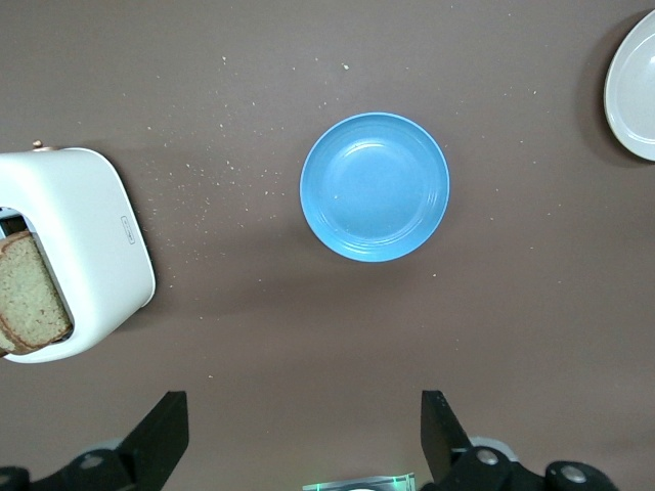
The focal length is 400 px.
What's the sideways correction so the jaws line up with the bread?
left by 27.5 cm
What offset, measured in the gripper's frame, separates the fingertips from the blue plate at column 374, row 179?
right by 6.8 cm, up by 12.4 cm, forward by 38.6 cm
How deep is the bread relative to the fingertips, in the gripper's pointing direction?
about 21.3 cm
